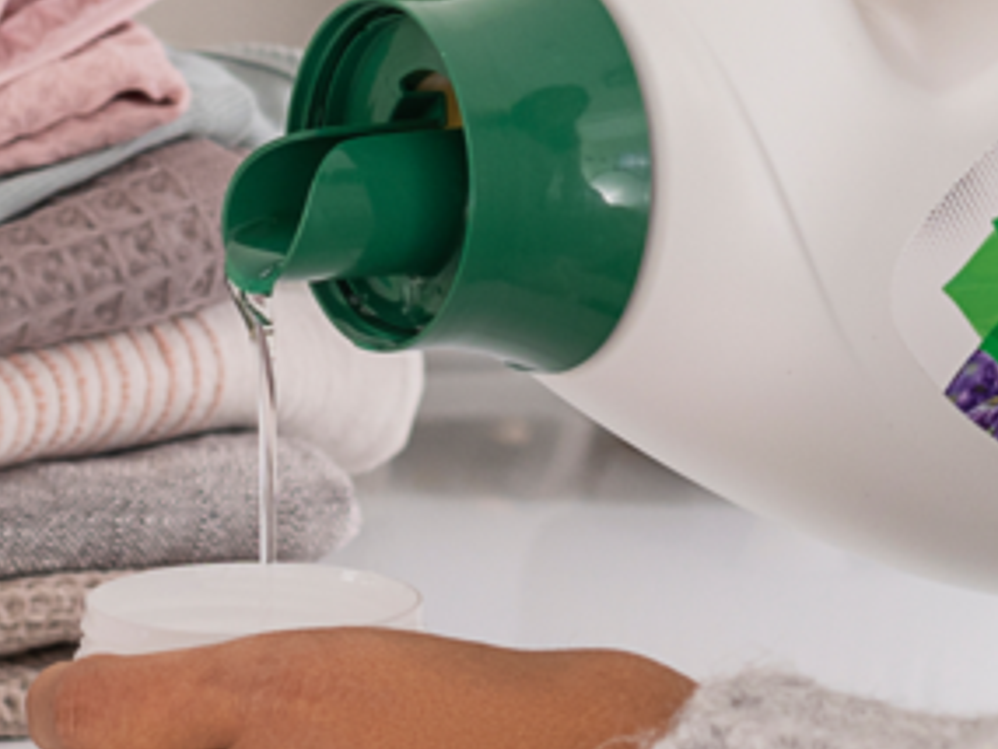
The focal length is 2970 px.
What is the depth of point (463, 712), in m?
0.49
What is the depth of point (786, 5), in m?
0.50
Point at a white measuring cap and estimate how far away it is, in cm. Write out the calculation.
Pixel: (236, 603)
Edges: (85, 617), (418, 593)
Apparent size = √((418 − 85)² + (617 − 593)²) = 334 px
True size ≈ 6.0 cm
Distance = focal length × true size / apparent size = 2970 × 6.0 / 334 = 53.4 cm
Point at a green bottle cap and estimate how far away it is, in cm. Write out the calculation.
Pixel: (456, 173)
Edges: (229, 264), (642, 99)
Apparent size = √((642 − 229)² + (264 − 99)²) = 445 px
True size ≈ 7.5 cm
Distance = focal length × true size / apparent size = 2970 × 7.5 / 445 = 50.1 cm
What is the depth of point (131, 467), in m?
0.63
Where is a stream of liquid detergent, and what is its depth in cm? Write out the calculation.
Pixel: (267, 418)
Edges: (257, 295), (274, 558)
Apparent size = √((274 − 257)² + (558 − 295)²) = 264 px
True size ≈ 4.9 cm
Distance = focal length × true size / apparent size = 2970 × 4.9 / 264 = 55.1 cm
